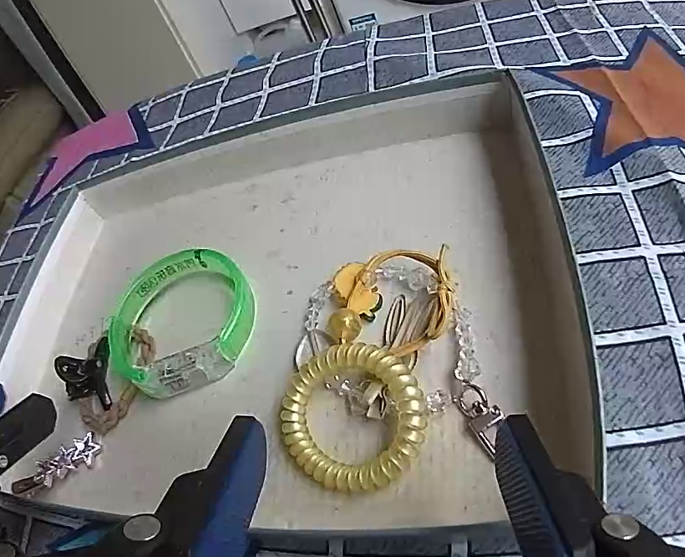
Give me the depth of the silver star clip near (63, 464). (in m)
=> 0.21 m
Would you say the shallow white tray near (301, 184) is behind the spot at (645, 324), depth-wise, from the camera's view? Yes or no?
=> yes
As seen in the photo, which lies farther from the camera: the spot at (530, 49) or the spot at (413, 324)?
=> the spot at (530, 49)
For this image, is the spot at (63, 481) less than 0.1 m away from the camera? Yes or no?
=> no
Report the depth value at the spot at (479, 185). (in m)
=> 0.24 m
How far is the spot at (175, 416) from where the picture was taken, in m?
=> 0.21 m
Tell me if the spot at (671, 455) is nearer to the camera than 0.3 m. Yes or no?
=> yes
Calculate the distance from the spot at (671, 455) to the shallow white tray near (301, 184). (in m)
=> 0.22 m
